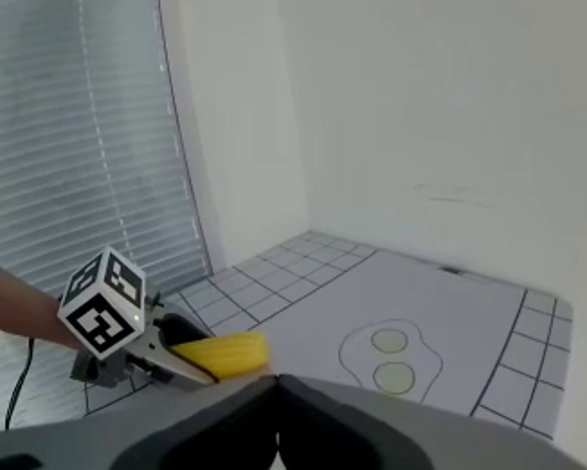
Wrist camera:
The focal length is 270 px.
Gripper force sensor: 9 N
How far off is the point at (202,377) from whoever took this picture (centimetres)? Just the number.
27.5

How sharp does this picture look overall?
It looks rather soft and slightly blurry, with little fine detail.

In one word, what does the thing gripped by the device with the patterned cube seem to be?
Corn

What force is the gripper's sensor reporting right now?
9 N

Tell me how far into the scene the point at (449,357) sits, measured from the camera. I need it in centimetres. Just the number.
28.4

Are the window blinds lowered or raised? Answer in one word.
Lowered

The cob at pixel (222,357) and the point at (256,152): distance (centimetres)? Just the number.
45.9

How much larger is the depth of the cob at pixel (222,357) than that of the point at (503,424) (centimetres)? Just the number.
10.4

